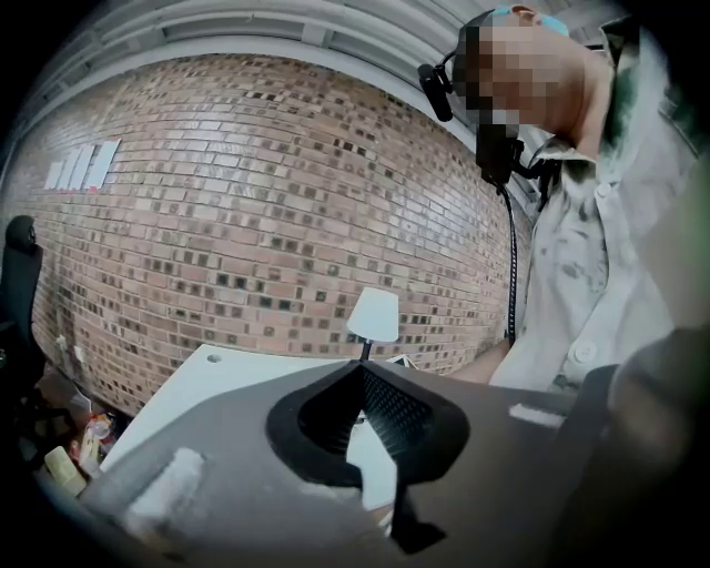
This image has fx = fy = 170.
> Is the camera closer to the spot at (277, 265) than to the spot at (462, 286)?
yes
> What is the distance between the camera and the lamp near (375, 315)? Tell me briefly.
The camera is 60.5 centimeters from the lamp near (375, 315).
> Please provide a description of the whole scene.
A white table bearing a lamp with a pale shade stands before a brick wall, on which several pale sheets are mounted at the left. A person in a light patterned, buttoned shirt, with dark equipment worn about the head, is on the right, while a black chair and assorted items are visible on the left. Dark grey and black parts of the gripper occupy the foreground.
> Next: the spot at (456, 216) or the spot at (272, 151), which is closer to the camera? Tell me briefly.
The spot at (272, 151) sits closer.
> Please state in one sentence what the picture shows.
The picture shows a wide-angle view from a gripper of a room with a brick wall, a white table, a lamp with a white shade, and a person in a light patterned shirt.
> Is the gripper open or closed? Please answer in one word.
Open
